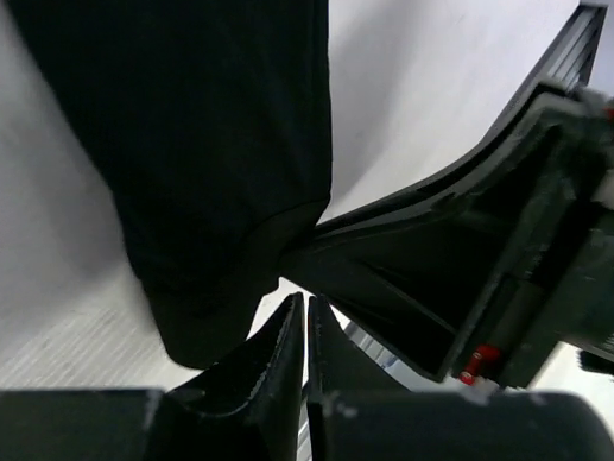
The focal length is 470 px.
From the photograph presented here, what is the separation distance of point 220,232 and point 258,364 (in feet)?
0.259

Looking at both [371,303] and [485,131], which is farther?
[485,131]

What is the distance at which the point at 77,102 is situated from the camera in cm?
12.1

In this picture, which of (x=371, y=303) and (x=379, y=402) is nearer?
(x=379, y=402)

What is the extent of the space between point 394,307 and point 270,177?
68 mm

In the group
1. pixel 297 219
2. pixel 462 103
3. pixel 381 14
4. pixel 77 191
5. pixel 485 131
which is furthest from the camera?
pixel 485 131

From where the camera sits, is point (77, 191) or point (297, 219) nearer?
point (77, 191)

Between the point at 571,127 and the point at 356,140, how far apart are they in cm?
12.3

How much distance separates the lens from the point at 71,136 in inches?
4.96

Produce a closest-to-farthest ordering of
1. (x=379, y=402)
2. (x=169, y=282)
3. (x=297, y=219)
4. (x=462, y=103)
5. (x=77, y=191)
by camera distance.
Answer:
(x=379, y=402)
(x=77, y=191)
(x=169, y=282)
(x=297, y=219)
(x=462, y=103)

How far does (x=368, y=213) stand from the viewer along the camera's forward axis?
188 mm

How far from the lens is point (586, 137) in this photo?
4.60 inches

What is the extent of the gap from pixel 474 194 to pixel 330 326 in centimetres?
6.0

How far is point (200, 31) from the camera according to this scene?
0.131 m

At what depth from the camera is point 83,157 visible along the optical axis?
0.428ft

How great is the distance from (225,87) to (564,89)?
4.28 inches

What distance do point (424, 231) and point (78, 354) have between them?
0.121 metres

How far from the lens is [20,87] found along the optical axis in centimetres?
11.3

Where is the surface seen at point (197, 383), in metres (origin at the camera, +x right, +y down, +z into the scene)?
(-0.019, 0.026, 0.080)

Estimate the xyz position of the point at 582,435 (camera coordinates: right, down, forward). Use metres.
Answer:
(0.019, 0.014, 0.031)

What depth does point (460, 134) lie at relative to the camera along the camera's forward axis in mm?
332

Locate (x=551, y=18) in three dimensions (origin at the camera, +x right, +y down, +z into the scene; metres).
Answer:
(0.210, -0.182, 0.396)

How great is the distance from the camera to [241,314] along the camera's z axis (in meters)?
0.183
